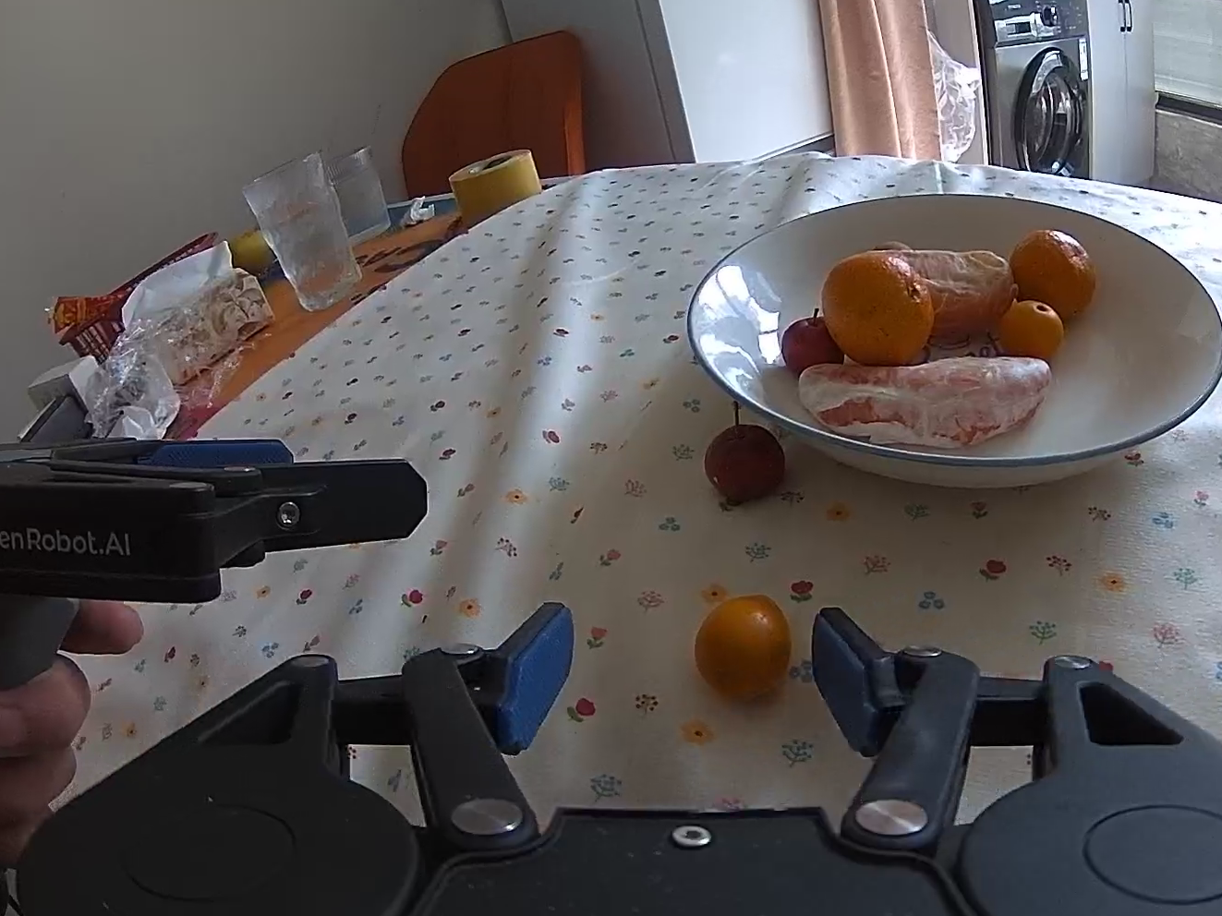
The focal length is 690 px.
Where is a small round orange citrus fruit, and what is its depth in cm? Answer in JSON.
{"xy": [744, 644], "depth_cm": 16.3}
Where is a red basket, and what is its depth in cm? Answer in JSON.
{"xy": [108, 328], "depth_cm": 53.6}
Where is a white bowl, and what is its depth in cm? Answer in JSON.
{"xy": [1140, 361], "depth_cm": 21.8}
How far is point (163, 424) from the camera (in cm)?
41.2
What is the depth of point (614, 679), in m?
0.181
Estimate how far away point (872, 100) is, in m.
1.120
